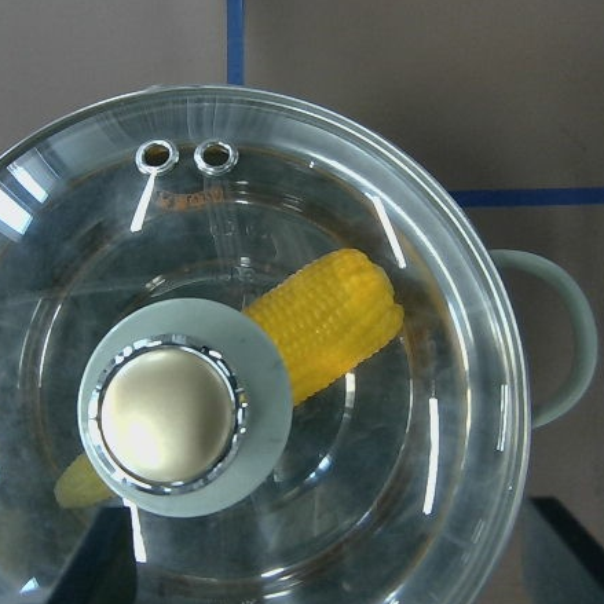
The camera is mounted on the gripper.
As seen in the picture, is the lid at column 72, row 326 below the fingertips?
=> no
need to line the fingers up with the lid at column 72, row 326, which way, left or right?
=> left
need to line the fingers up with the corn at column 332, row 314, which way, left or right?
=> right
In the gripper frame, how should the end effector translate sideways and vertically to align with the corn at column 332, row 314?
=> right 1.2 centimeters and up 3.2 centimeters
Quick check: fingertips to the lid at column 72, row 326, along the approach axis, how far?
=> 15.5 centimeters
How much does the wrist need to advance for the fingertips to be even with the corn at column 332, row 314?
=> 12.1 centimeters
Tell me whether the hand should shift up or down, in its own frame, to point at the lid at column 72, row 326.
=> up
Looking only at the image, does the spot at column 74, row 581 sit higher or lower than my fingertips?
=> lower
